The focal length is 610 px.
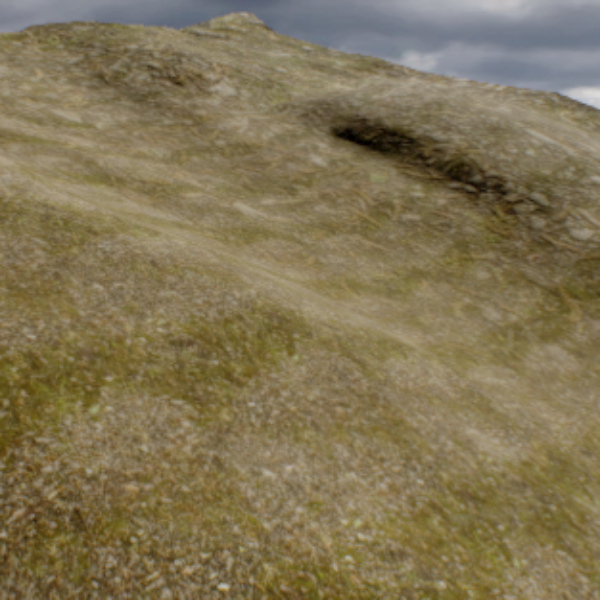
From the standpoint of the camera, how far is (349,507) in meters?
6.37

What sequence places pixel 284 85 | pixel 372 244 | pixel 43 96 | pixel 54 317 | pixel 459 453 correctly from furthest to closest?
pixel 284 85 > pixel 43 96 > pixel 372 244 > pixel 459 453 > pixel 54 317

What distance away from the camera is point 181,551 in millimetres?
5044

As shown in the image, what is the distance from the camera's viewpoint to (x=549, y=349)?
52.8ft

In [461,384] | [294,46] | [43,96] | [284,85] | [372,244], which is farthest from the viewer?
[294,46]

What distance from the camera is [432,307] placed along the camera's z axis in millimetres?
16162

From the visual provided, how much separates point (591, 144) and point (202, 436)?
32215mm

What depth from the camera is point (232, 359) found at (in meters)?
7.58

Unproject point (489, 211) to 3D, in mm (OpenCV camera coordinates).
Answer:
(6341, -3155, 21727)

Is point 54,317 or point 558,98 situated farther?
point 558,98

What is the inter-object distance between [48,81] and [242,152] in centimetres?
1001

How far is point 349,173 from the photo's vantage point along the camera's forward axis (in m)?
23.1

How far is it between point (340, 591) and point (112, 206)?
33.2 ft

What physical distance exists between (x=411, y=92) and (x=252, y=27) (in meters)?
31.7

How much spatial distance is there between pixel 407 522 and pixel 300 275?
8.72 m

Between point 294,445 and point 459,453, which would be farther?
point 459,453

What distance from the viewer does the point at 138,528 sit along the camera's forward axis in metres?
5.04

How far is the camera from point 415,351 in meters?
11.5

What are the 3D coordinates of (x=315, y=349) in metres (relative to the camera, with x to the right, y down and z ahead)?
(0.16, 0.62, 8.61)

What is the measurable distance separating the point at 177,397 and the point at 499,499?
13.2 feet

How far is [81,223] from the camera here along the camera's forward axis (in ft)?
28.4

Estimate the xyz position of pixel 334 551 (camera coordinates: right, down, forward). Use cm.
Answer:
(25, 214, 576)

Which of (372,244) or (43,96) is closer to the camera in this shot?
(372,244)
